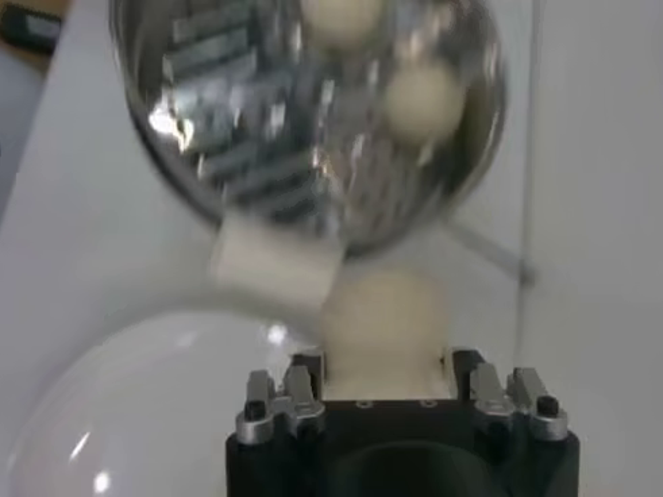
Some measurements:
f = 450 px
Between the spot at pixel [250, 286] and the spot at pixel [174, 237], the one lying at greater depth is the spot at pixel [174, 237].
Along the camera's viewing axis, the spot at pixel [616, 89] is 56.1 cm out.
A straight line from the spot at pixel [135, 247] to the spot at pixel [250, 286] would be 22.1 cm long.
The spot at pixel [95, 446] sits 42.7 cm from the camera.
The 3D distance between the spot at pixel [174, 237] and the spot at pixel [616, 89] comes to 58.2 cm.
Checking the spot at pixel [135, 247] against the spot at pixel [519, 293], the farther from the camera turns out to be the spot at pixel [519, 293].
